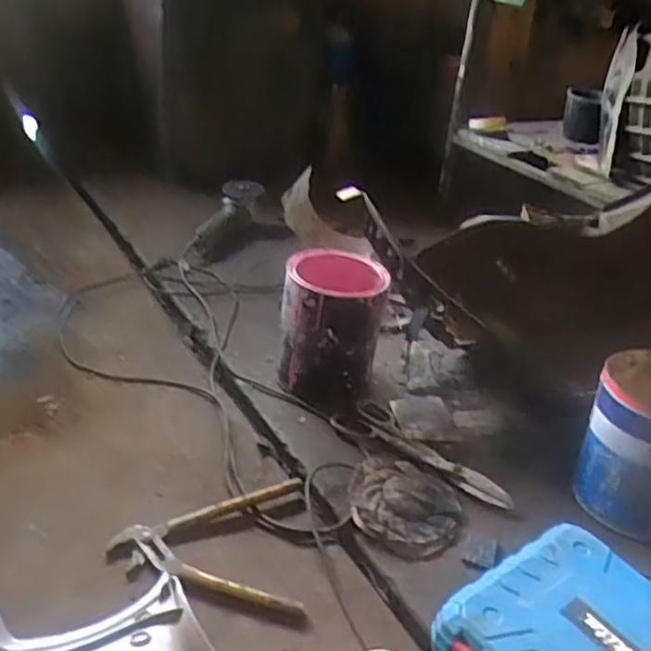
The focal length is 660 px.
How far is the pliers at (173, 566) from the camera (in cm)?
79.9
